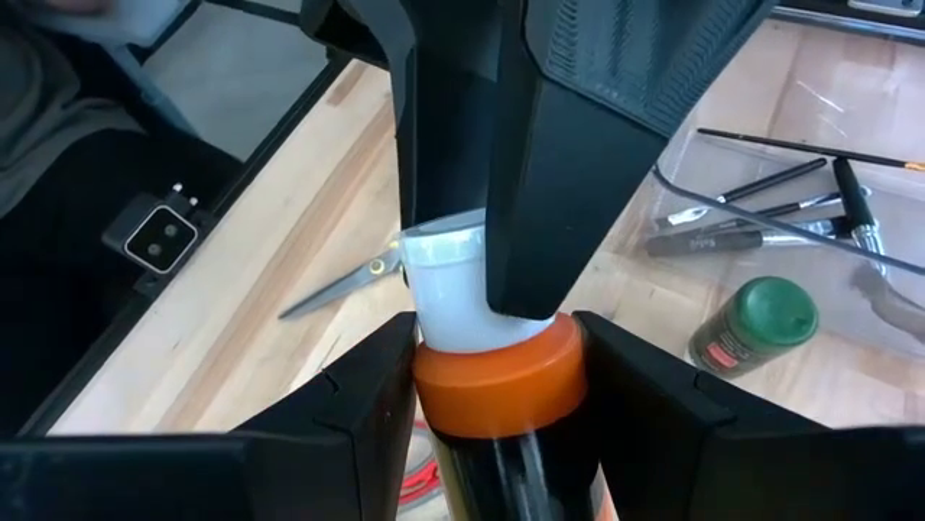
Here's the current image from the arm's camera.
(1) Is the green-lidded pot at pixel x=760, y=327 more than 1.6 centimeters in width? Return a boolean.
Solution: true
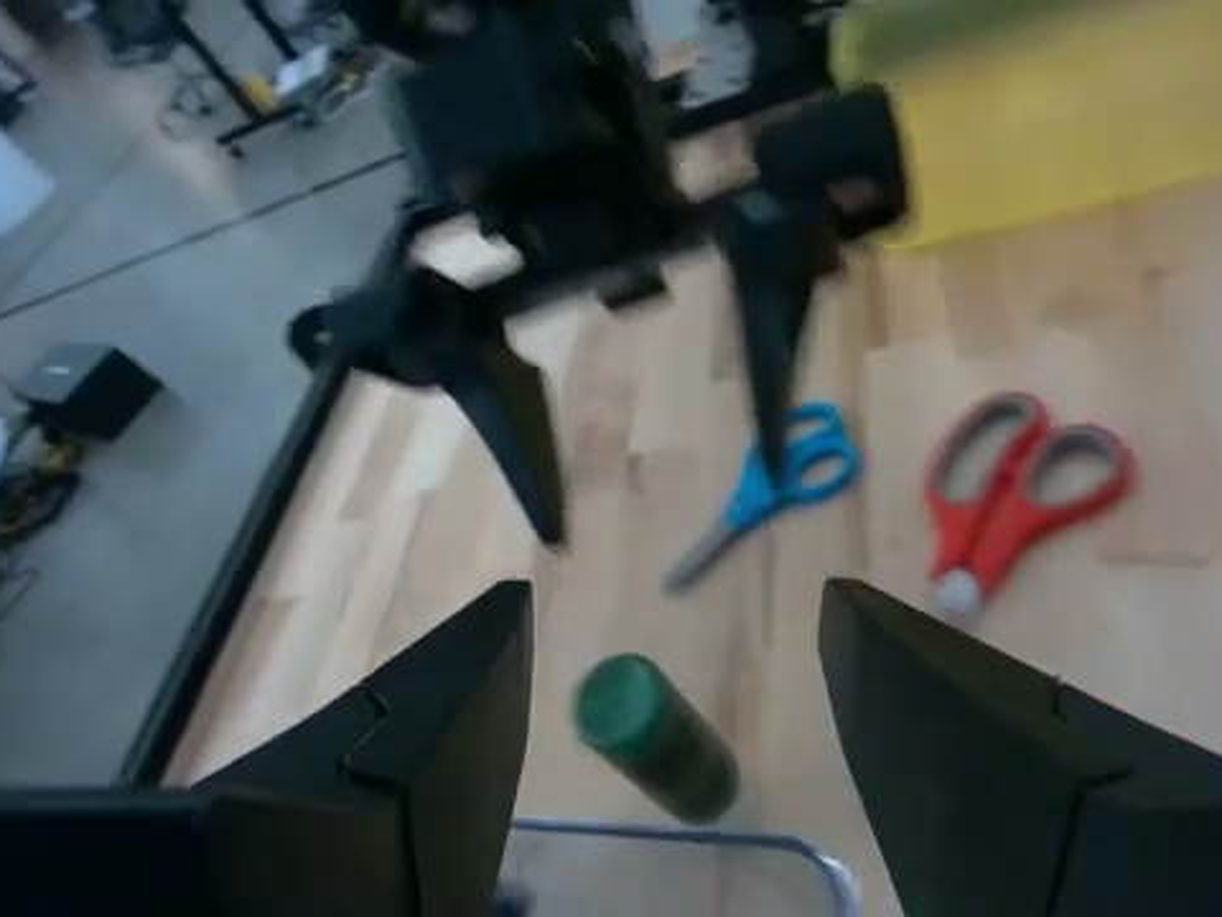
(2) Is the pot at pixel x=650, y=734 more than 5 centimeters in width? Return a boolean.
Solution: false
